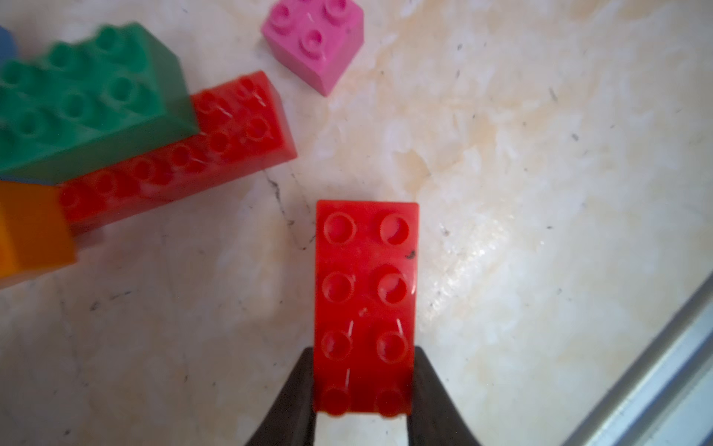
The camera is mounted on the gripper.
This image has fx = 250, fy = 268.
Prompt: What's the length of the vector from the spot at 627,47 to the spot at 603,391? Report lengths in inches.
Response: About 6.1 inches, straight-line.

Prompt: What's the z-distance of the spot at 603,391 from the camera? Report lengths in inches.
Response: 4.7 inches.

Prompt: how far away is the spot at 622,180 from the spot at 218,151
Report lengths in inches.
Response: Roughly 7.3 inches.

Prompt: Would the spot at 511,152 be more than 3 inches from the camera in this shot? Answer yes or no.
Response: yes

Prompt: Guess how far the spot at 551,415 is from the lens. Report lengths in inches.
Response: 4.7 inches or so.

Prompt: How far away does the spot at 218,151 sit from the point where this was shot? Report lengths in inches.
Response: Roughly 4.0 inches from the viewpoint.

Prompt: What's the depth to the spot at 627,47? Report lengths in inches.
Response: The depth is 4.7 inches.

